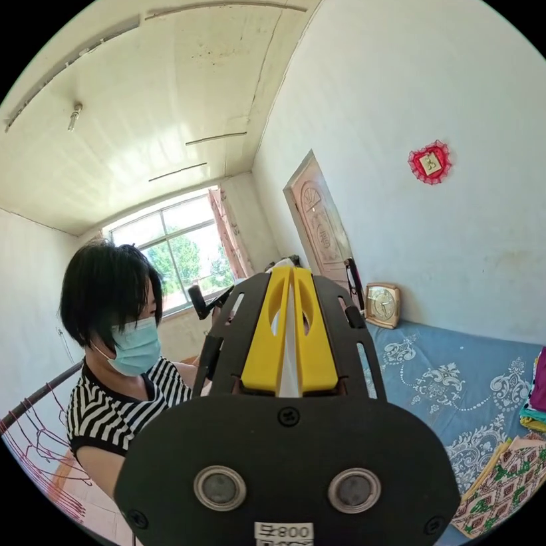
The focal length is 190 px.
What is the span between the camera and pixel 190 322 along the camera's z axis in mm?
3576

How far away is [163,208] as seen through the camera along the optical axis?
3.698 metres

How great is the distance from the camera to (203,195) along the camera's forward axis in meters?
3.837

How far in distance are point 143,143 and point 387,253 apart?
327.9cm

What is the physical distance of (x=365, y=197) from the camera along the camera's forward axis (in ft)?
4.622

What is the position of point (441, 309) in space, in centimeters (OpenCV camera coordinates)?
(121.7, 26.7, 99.4)

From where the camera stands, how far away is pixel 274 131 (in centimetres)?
237.4

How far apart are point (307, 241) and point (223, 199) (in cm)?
204.5

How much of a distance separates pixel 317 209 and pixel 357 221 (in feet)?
2.536

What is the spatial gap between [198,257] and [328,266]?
2699 millimetres

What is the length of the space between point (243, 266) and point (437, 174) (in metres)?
3.379

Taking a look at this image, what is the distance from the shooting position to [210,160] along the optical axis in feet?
9.799

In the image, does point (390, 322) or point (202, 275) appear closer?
point (390, 322)

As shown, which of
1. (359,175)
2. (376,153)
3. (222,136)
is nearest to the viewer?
(376,153)

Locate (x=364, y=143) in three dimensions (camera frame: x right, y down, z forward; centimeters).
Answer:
(70.3, -102.9, 115.6)

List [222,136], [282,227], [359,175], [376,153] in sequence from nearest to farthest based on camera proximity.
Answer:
1. [376,153]
2. [359,175]
3. [222,136]
4. [282,227]

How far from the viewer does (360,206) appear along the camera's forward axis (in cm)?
149.9

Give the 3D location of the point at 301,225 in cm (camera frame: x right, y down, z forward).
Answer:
(43.9, -73.7, 284.1)

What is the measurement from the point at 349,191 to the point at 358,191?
128 mm

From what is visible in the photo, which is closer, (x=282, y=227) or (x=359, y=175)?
(x=359, y=175)

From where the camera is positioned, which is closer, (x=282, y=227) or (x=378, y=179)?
(x=378, y=179)

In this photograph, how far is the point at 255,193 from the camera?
386.3 cm

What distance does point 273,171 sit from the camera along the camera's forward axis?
2.938 metres
